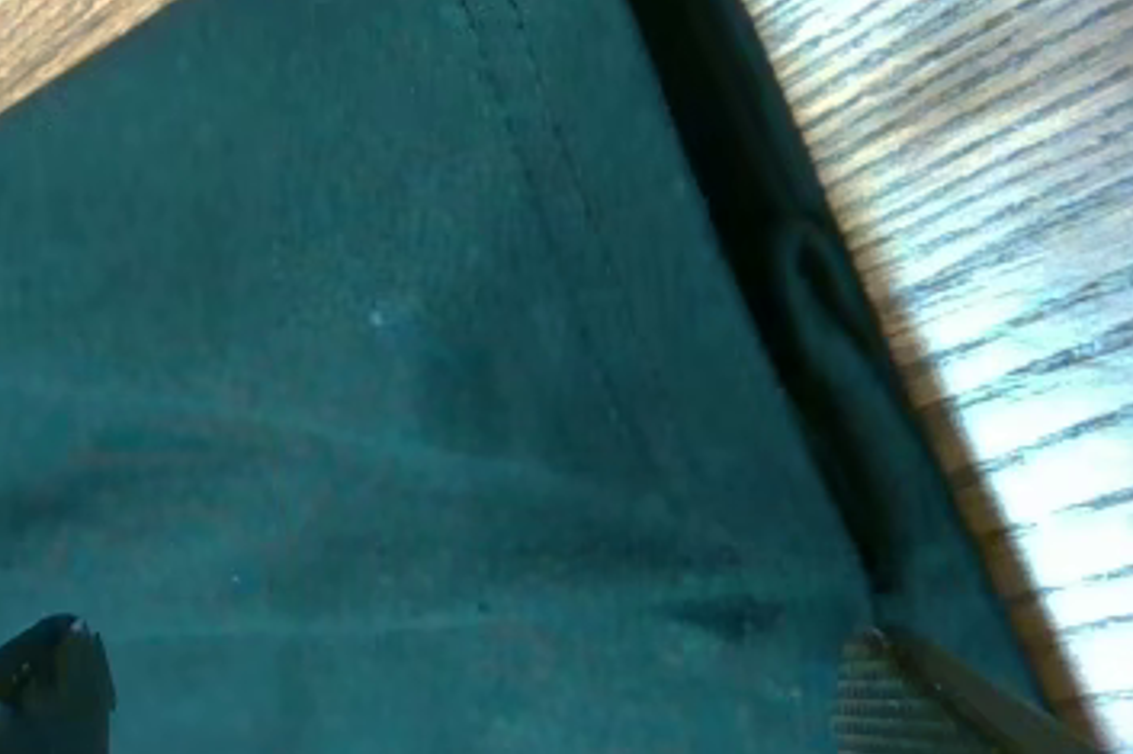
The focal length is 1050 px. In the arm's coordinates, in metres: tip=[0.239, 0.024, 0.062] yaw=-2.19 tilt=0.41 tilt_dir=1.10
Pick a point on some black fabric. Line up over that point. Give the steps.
Black fabric: at (553, 444)
Spot straight below the gripper: (667, 319)
Gap right in the image ≈ -0.013 m
Gap up in the image ≈ -0.020 m
Image right, in the arm's axes = (cos(yaw), sin(yaw)) = (cos(-2.19), sin(-2.19)) = (-0.580, -0.814)
Image up, in the arm's axes = (-sin(yaw), cos(yaw)) = (0.814, -0.580)
Move = gap right × image right + gap up × image up = -0.013 × (-0.580, -0.814) + (-0.020) × (0.814, -0.580) = (-0.009, 0.022) m
Target = tip + move = (0.239, 0.024) + (-0.009, 0.022) = (0.230, 0.046) m
Length of the move = √((-0.009)² + 0.022²) = 0.024 m
Lined up already (within 0.02 m)? 0.024 ≥ 0.02, so no
